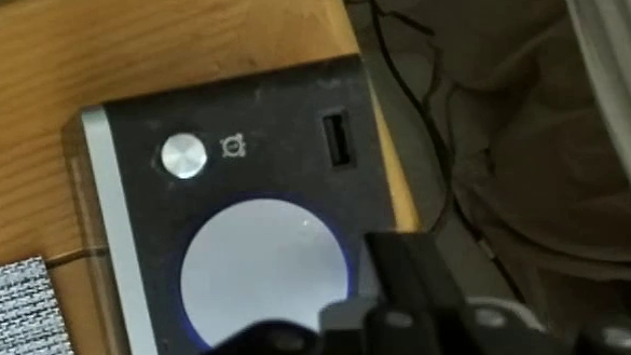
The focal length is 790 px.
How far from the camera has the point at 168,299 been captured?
18.5cm

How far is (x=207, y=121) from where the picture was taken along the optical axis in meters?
0.184

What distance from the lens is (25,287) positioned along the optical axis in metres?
0.241

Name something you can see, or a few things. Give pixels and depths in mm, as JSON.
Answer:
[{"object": "small silver button", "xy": [182, 155], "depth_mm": 183}, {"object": "large round grey button", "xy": [266, 270], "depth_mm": 186}]

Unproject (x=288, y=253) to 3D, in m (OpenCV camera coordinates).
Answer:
(-0.007, 0.018, 0.187)

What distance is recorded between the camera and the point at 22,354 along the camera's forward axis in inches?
9.53

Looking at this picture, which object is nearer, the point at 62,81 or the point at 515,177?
the point at 62,81

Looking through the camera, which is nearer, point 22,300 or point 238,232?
point 238,232

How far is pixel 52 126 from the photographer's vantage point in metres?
0.243

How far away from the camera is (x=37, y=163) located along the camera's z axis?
0.795ft

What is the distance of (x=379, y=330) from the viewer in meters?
0.124

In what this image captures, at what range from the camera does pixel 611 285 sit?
812 millimetres

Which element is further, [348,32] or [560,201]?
[560,201]

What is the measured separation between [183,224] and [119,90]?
7.9 centimetres

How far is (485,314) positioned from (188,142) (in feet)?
0.274

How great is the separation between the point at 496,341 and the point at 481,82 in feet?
2.344

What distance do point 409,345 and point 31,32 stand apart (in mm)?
174

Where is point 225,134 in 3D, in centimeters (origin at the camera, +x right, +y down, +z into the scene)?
(-2.1, -1.0, 18.5)
